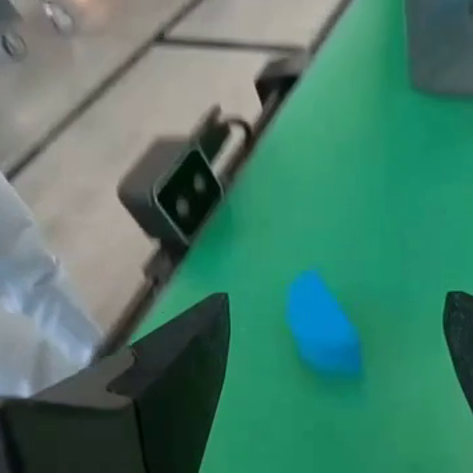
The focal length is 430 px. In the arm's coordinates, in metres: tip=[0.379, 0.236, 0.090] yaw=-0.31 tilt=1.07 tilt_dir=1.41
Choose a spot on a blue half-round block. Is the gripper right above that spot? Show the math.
Blue half-round block: pixel (325, 335)
Spot straight below the gripper: (372, 414)
Error right in the image ~ -0.013 m
Error up in the image ~ 0.023 m
Image right, in the arm's axes = (cos(yaw), sin(yaw)) = (cos(-0.31), sin(-0.31)) = (0.952, -0.305)
Image up, in the arm's axes = (-sin(yaw), cos(yaw)) = (0.305, 0.952)
Move = error right * image right + error up * image up = -0.013 * (0.952, -0.305) + 0.023 * (0.305, 0.952) = (-0.005, 0.026) m
Target = tip + move = (0.379, 0.236) + (-0.005, 0.026) = (0.374, 0.262) m
Length of the move = sqrt((-0.005)**2 + 0.026**2) = 0.026 m
Lined up (within 0.02 m)? 0.026 >= 0.02, so no
